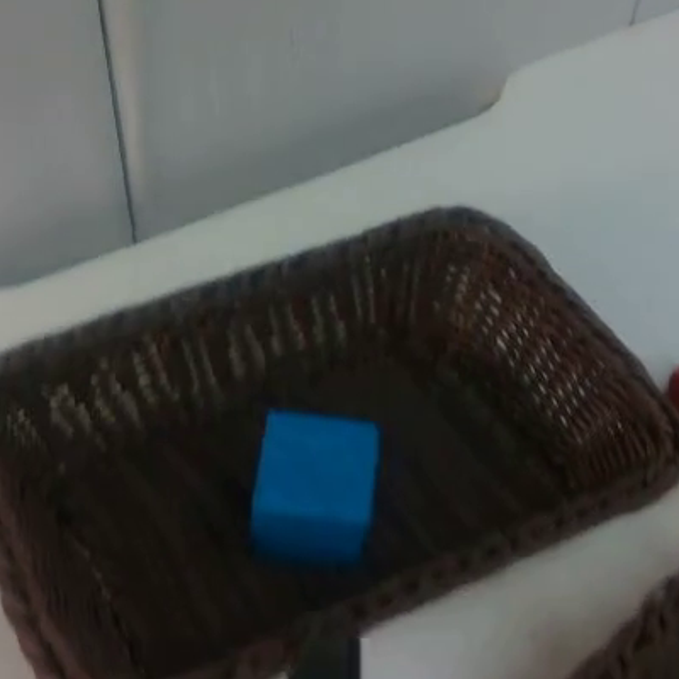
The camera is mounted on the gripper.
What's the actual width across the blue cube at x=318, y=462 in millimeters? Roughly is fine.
49 millimetres
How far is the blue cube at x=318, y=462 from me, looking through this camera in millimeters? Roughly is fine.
438 millimetres
